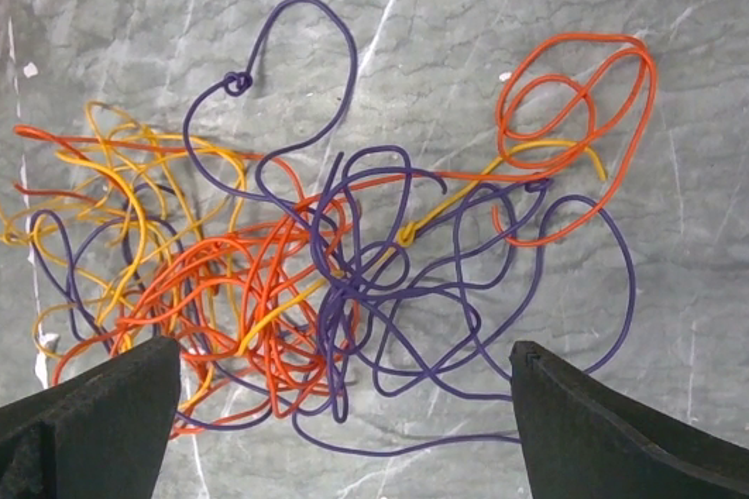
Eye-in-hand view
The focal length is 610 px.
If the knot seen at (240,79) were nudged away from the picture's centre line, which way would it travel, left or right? left
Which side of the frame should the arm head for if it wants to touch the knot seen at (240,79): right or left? left
